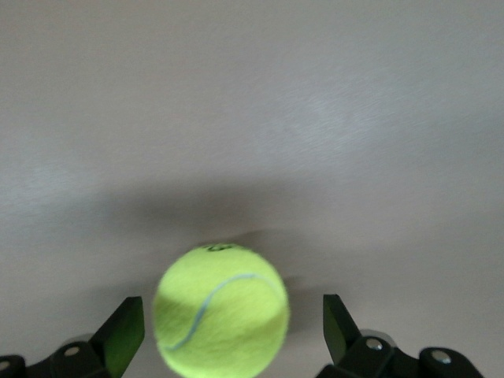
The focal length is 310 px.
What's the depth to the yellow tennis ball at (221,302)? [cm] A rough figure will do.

The depth is 13 centimetres.

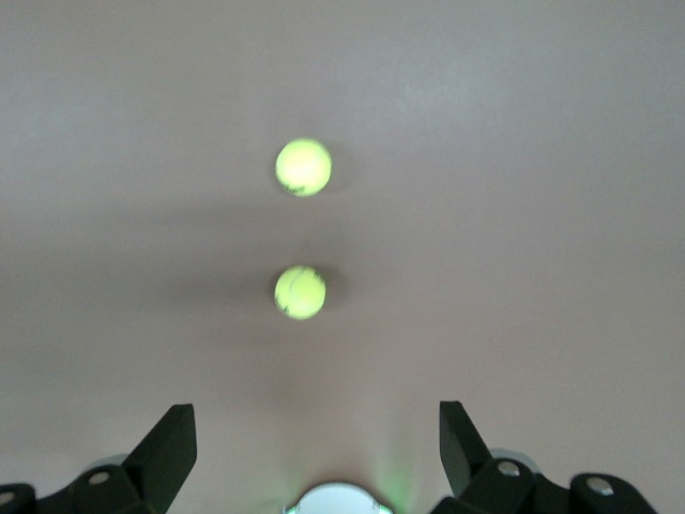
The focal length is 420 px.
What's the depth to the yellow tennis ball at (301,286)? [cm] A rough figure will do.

The depth is 54 centimetres.

